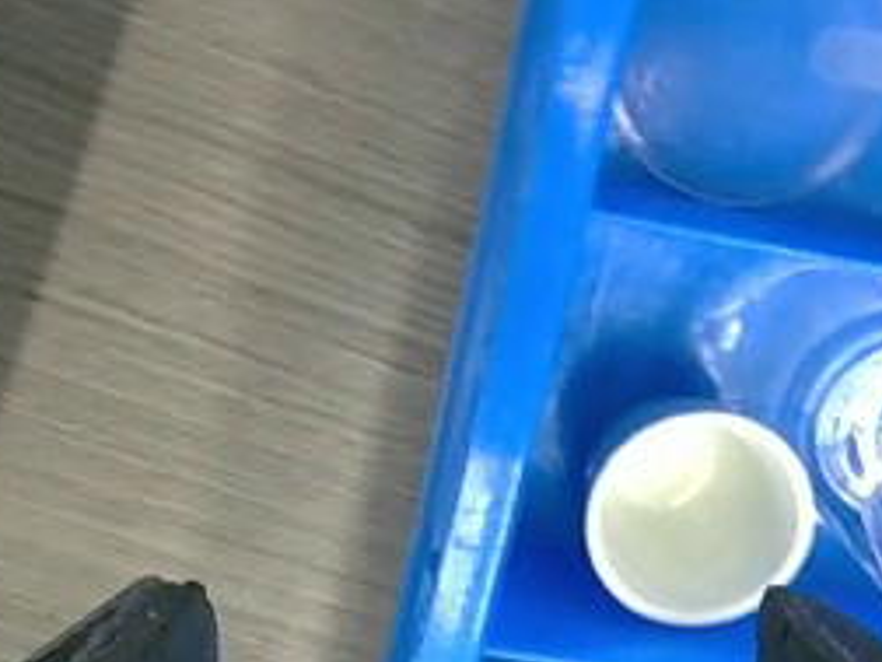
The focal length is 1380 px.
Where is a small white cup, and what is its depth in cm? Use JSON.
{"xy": [698, 499], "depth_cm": 27.2}
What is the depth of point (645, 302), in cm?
29.7
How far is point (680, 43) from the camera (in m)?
0.280
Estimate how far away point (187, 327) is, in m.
0.291
